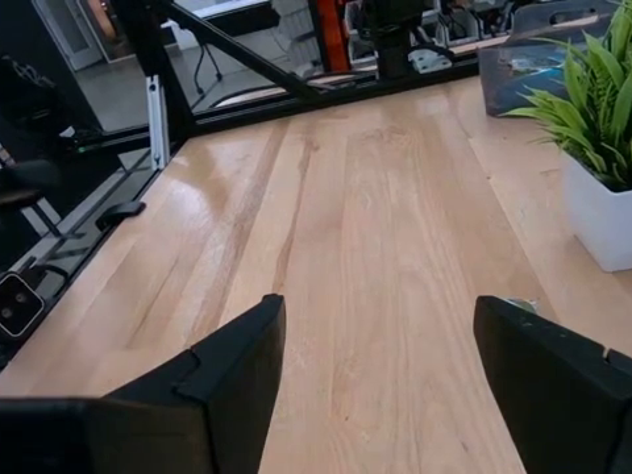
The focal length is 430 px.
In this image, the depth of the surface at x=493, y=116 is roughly 50.3cm.
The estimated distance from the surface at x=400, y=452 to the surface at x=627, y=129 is 21.0cm.
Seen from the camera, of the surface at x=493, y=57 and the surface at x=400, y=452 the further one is the surface at x=493, y=57.
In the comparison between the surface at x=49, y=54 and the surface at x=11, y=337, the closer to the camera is the surface at x=11, y=337.
